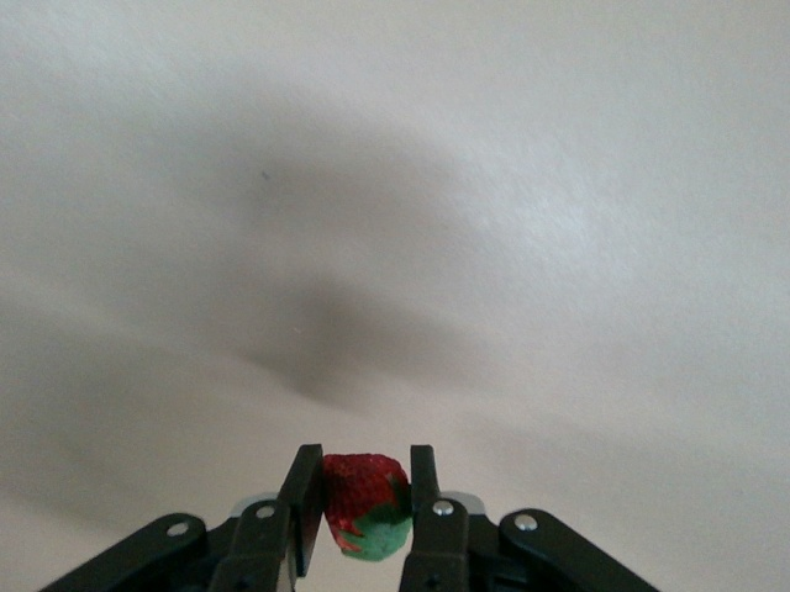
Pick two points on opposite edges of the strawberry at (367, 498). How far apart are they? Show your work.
Actual size ~ 3.1 cm
Edge pixels: (365, 455), (370, 560)
Apparent size = sqrt((370 - 365)**2 + (560 - 455)**2) = 105 px
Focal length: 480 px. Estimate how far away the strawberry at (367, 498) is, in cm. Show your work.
Depth = focal length * actual size / apparent size = 480 * 3.1 / 105 = 14.2 cm
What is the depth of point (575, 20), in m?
0.208
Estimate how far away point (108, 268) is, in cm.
24.4
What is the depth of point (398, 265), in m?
0.236
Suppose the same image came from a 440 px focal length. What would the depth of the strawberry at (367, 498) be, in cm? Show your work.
Depth = focal length * actual size / apparent size = 440 * 3.1 / 105 = 13.0 cm
